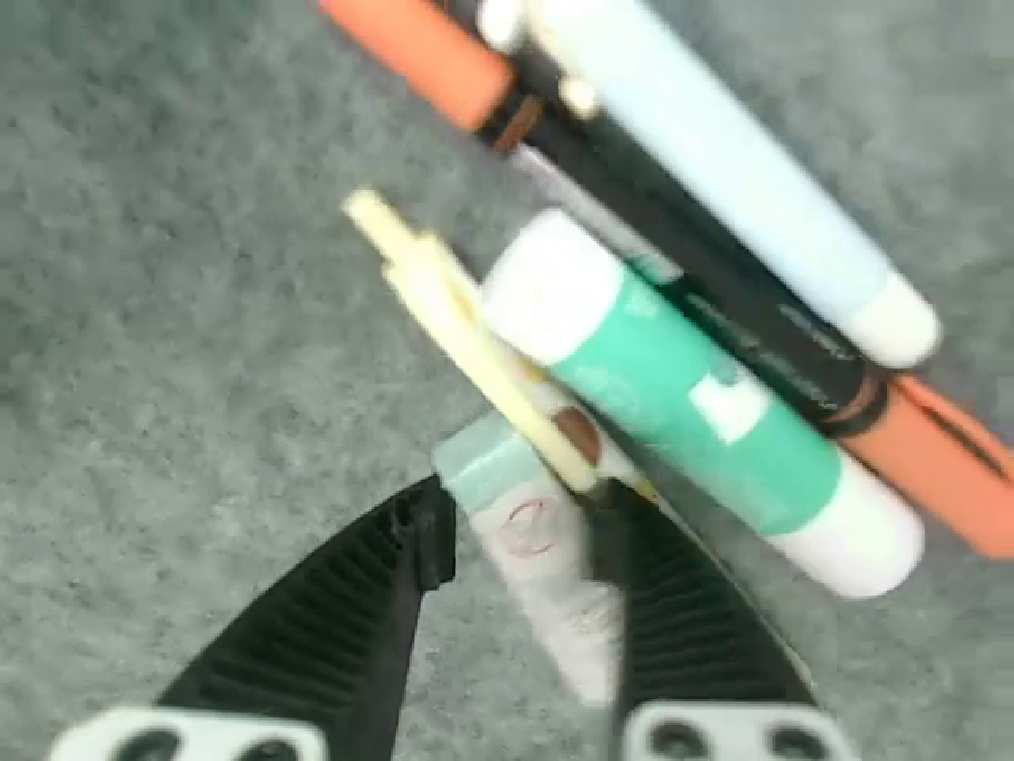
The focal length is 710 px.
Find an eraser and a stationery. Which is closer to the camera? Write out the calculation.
Eraser: at (537, 558), depth ≈ 11.8 cm
Stationery: at (682, 389), depth ≈ 9.6 cm
Compare the depths: 9.6 < 11.8
Answer: stationery
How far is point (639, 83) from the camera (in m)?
0.087
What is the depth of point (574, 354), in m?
0.095
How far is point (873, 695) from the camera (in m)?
0.147
